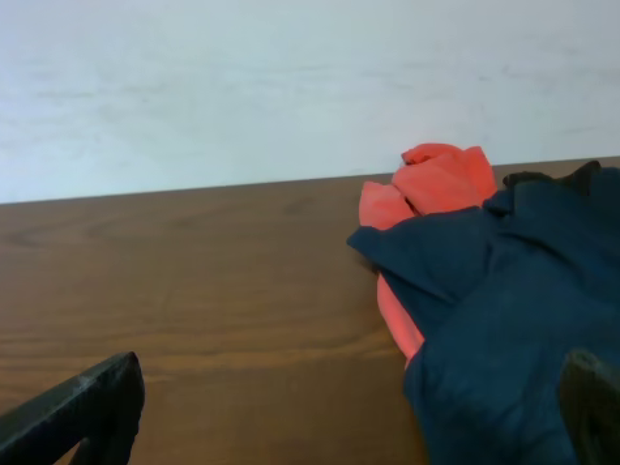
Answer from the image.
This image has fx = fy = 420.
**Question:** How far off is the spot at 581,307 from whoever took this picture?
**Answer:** Roughly 29.0 centimeters.

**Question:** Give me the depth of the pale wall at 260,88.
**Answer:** Somewhere near 55.3 centimeters.

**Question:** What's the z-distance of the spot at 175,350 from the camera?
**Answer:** 34.7 centimeters or so.

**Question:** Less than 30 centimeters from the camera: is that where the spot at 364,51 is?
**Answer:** No

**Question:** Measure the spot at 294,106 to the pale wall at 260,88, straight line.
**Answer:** ~4.9 centimeters

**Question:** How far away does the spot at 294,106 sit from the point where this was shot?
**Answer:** 56.5 centimeters from the camera.

